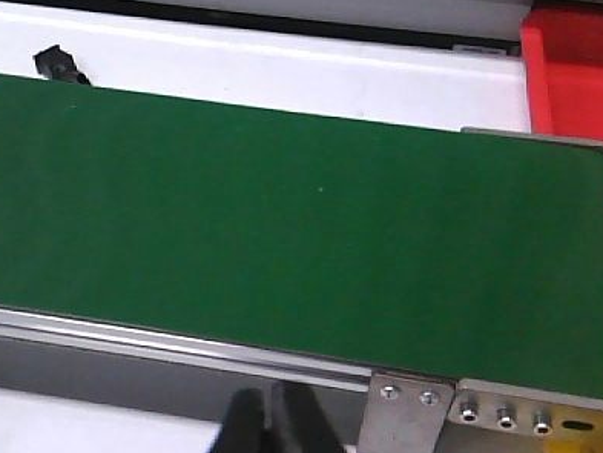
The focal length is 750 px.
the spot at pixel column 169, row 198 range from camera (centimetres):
35.7
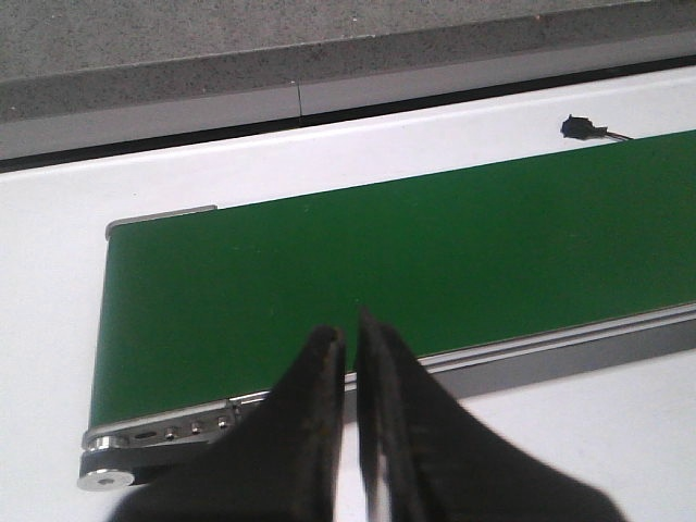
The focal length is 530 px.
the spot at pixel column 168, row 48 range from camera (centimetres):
48.8
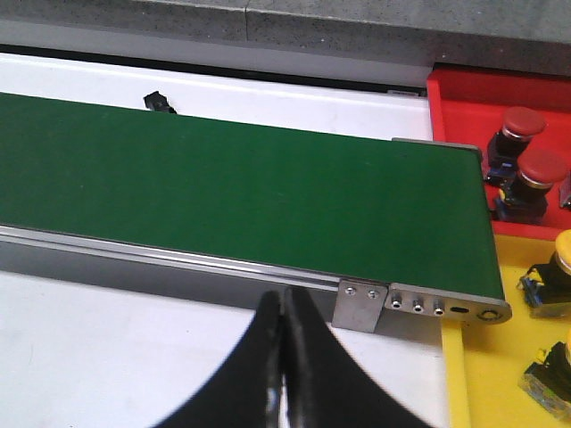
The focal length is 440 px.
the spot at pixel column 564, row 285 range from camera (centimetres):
32.9
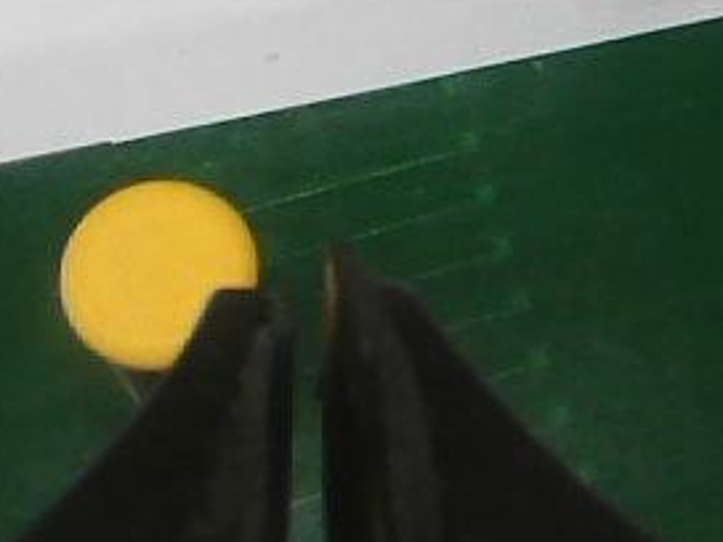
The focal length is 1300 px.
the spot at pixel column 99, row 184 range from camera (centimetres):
33.6
